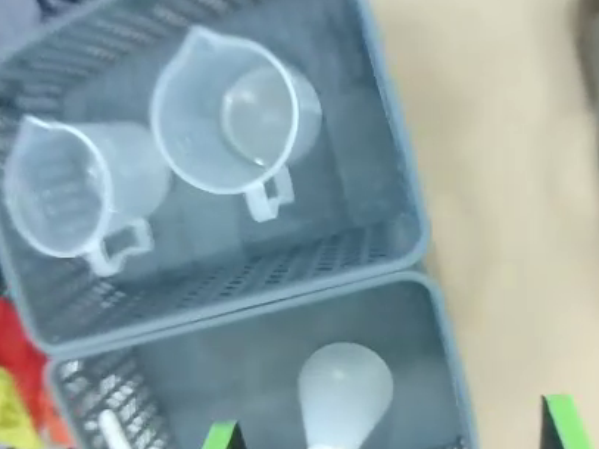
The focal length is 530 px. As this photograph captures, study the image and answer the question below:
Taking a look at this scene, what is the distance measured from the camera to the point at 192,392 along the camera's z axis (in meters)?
0.50

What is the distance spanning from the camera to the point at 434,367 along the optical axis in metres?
0.45

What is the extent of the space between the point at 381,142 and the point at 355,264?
129 millimetres

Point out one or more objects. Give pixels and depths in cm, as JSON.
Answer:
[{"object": "translucent white conical flask", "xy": [342, 412], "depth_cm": 37.9}]

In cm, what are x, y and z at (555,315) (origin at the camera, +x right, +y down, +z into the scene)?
(22.3, 7.7, 42.5)

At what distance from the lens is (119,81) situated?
45.1 centimetres

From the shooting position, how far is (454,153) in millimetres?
418

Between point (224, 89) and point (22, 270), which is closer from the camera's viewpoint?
point (22, 270)

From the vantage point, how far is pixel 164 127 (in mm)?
344

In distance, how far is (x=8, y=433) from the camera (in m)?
1.38

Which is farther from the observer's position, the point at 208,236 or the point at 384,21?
the point at 208,236

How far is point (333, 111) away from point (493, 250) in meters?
0.18

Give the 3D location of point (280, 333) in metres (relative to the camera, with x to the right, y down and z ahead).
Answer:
(-0.018, 0.096, 0.468)

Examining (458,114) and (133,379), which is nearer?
(458,114)

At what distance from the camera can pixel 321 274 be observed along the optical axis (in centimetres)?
33.3

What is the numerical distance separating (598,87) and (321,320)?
303 millimetres

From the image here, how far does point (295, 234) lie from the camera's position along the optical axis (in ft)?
1.47
